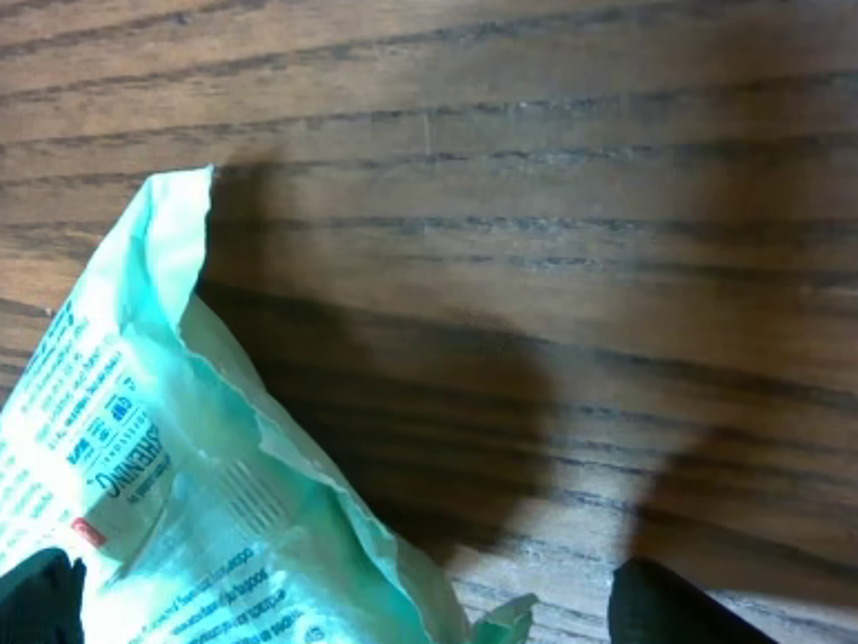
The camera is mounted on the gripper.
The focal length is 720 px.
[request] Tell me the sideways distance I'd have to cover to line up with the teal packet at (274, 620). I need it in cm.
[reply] 1.1 left
